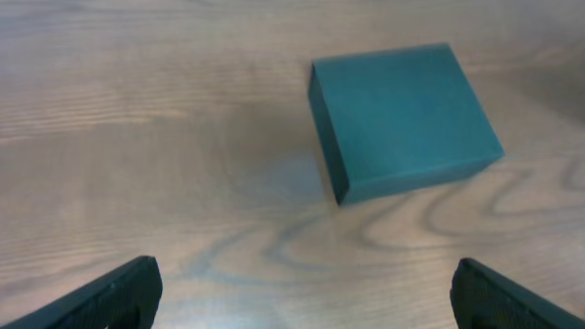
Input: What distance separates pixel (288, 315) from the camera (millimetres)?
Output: roughly 376 mm
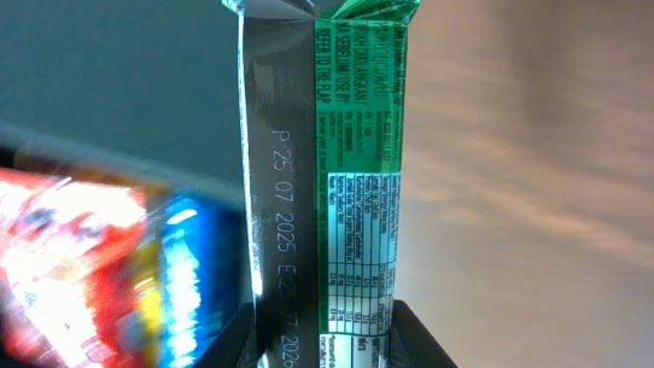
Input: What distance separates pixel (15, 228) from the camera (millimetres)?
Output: roughly 226 mm
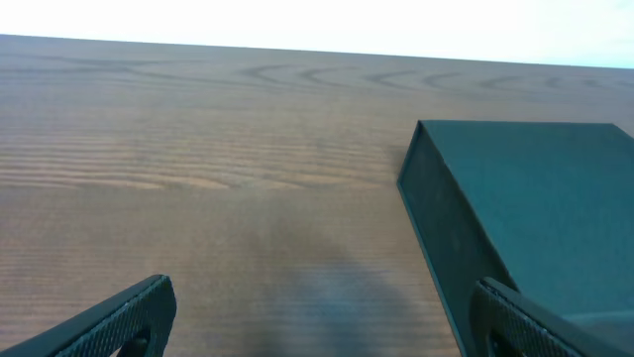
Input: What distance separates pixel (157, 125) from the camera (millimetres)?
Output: roughly 380 mm
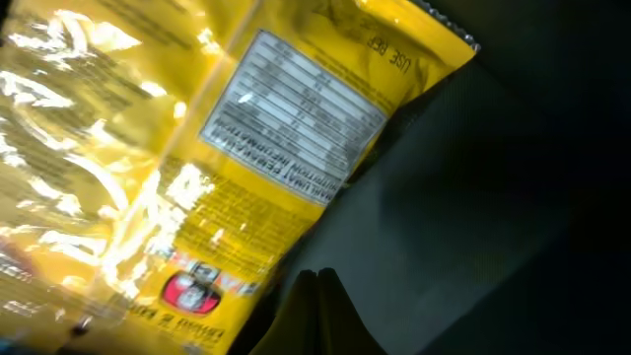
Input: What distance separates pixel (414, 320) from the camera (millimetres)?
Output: roughly 139 mm
